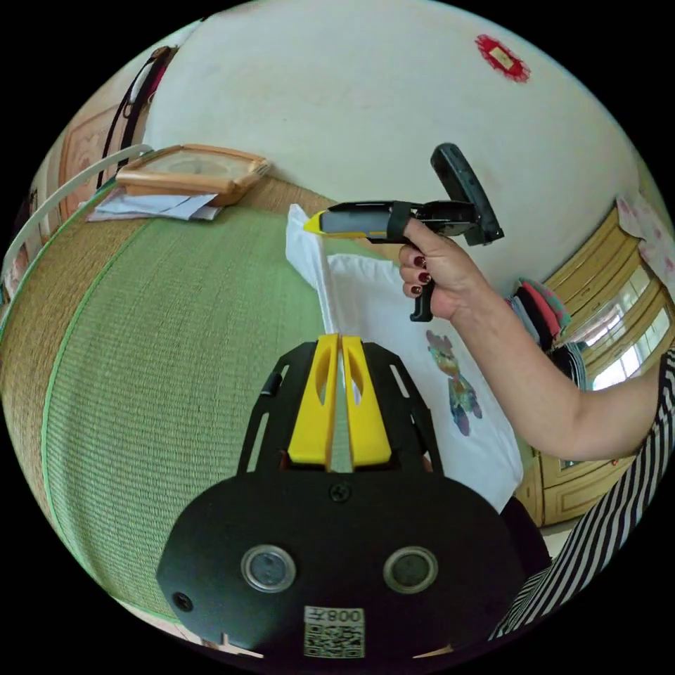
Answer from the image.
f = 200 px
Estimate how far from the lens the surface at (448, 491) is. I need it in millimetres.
About 44 millimetres from the camera.

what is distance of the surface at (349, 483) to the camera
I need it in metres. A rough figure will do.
The depth is 0.05 metres.

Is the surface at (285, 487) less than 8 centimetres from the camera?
yes

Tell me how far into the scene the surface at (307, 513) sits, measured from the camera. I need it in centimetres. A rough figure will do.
Approximately 4 centimetres.

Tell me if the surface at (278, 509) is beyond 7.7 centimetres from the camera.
no

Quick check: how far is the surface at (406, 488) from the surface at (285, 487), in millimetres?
35 millimetres or so.

